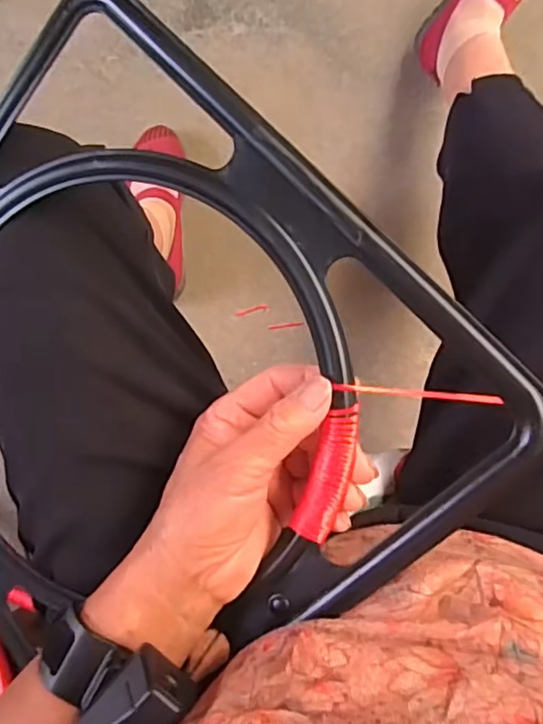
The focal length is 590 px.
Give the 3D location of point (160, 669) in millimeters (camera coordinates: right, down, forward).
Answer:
(-49, 133, 247)

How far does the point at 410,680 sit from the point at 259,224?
21.1 cm

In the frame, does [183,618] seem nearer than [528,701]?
No

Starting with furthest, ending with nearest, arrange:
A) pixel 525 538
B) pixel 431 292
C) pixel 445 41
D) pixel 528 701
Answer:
pixel 445 41 → pixel 525 538 → pixel 431 292 → pixel 528 701

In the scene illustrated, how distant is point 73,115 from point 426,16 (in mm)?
526

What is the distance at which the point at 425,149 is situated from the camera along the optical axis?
86.6 cm

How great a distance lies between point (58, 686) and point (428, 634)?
0.577 feet

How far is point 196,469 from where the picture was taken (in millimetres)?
288

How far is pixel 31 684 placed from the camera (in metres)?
0.286

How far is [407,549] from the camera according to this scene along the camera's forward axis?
0.287m

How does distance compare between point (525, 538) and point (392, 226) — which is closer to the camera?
point (525, 538)

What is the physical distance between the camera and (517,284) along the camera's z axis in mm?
482

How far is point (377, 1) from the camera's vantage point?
0.890m

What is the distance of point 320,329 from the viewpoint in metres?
0.293

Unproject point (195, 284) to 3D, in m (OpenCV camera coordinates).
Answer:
(-0.114, -0.111, 0.852)

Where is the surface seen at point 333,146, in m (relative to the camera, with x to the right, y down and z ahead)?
(0.084, -0.312, 0.885)

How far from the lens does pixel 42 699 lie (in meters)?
0.276

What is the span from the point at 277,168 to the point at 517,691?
0.786ft

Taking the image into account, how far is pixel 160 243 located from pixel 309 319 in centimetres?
49.2

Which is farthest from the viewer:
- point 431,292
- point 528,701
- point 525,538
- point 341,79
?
point 341,79

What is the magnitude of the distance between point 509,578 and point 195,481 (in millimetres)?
151

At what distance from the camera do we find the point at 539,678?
0.749 feet
